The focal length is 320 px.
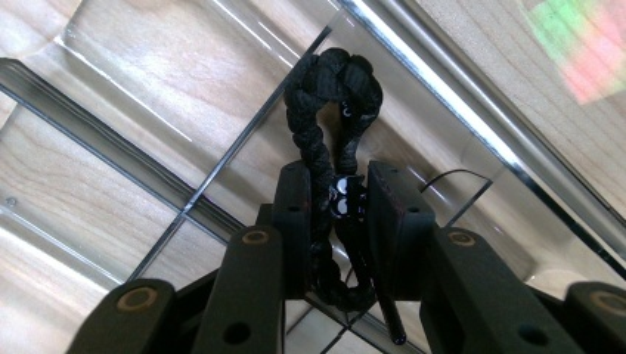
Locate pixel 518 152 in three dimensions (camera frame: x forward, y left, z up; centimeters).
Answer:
(11.2, -7.3, 0.8)

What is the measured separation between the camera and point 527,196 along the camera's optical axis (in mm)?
117

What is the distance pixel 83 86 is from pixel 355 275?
0.338 ft

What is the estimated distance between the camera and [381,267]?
83 millimetres

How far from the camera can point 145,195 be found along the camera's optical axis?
10.8 cm

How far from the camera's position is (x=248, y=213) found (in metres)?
0.112

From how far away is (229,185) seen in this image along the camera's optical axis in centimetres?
10.9

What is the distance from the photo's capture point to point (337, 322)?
4.97 inches

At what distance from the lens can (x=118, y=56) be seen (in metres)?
0.096

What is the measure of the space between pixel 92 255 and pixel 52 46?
0.228 ft

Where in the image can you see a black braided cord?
(325,95)

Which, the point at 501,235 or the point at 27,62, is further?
the point at 501,235

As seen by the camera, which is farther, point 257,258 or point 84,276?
point 84,276

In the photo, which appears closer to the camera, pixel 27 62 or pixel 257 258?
pixel 257 258

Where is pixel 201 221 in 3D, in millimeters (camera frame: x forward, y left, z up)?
(112, 39, -16)

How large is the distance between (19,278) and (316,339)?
0.364ft

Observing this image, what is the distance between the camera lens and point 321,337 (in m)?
0.128

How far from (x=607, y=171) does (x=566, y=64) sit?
4.5 cm
